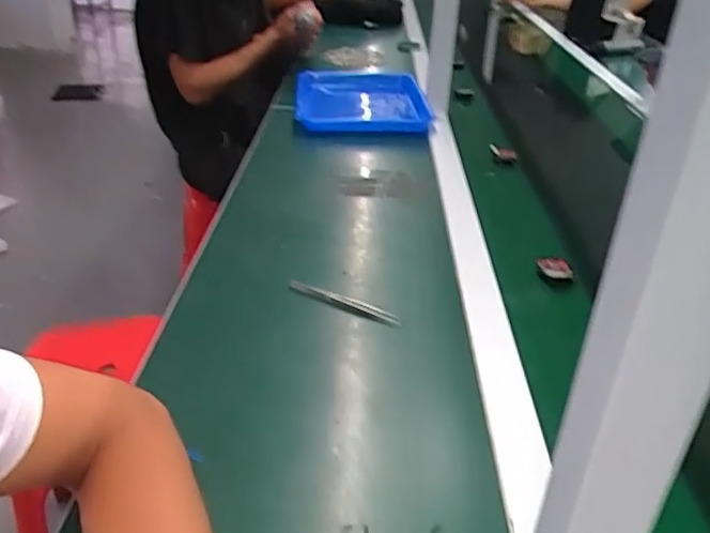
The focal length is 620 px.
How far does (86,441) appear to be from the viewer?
368 millimetres

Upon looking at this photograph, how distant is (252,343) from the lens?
58.4 cm

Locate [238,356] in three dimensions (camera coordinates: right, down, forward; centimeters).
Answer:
(-10.5, 8.2, 56.4)

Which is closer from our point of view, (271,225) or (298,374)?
(298,374)

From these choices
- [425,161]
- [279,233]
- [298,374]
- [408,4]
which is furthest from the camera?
[408,4]

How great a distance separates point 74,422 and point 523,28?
209.9cm

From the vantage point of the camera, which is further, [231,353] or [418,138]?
[418,138]

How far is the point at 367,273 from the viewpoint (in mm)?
701

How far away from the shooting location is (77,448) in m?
0.37

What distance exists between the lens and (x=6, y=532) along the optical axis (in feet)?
3.75

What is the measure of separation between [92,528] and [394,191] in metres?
0.61

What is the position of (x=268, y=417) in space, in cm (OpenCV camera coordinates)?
(-6.8, 11.9, 49.0)

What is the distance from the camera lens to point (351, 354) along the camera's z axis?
57.2 cm

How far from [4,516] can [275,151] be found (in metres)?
0.83

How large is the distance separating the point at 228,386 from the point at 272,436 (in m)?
0.07

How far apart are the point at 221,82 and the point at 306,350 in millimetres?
973

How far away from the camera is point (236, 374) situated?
1.765ft

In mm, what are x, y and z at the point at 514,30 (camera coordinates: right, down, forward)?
(557, -822, 2175)

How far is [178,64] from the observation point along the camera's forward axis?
1352 millimetres

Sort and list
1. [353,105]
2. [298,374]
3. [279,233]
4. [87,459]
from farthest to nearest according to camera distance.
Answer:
1. [353,105]
2. [279,233]
3. [298,374]
4. [87,459]

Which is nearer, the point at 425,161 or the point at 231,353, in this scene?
the point at 231,353

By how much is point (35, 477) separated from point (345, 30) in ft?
4.73

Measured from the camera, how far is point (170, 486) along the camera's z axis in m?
0.38
